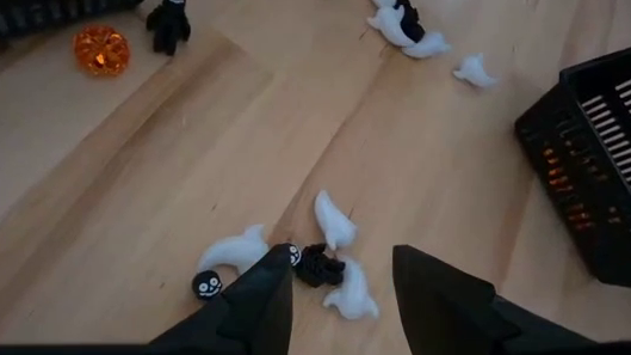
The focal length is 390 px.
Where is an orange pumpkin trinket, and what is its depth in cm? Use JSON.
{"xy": [100, 46], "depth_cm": 17.6}
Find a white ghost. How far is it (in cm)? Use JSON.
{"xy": [241, 250], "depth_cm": 17.3}
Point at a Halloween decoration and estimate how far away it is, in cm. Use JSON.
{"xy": [166, 19], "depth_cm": 19.2}
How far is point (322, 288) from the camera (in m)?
0.19
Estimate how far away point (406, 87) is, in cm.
25.7
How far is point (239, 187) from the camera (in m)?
0.19
